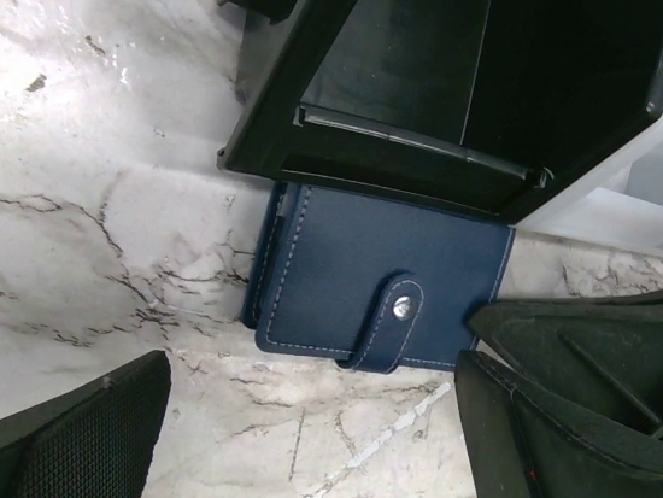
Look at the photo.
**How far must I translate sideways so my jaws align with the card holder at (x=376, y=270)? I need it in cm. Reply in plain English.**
Close to 2.2 centimeters to the right.

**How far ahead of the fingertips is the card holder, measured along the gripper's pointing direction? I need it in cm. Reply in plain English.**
4.8 centimeters more.

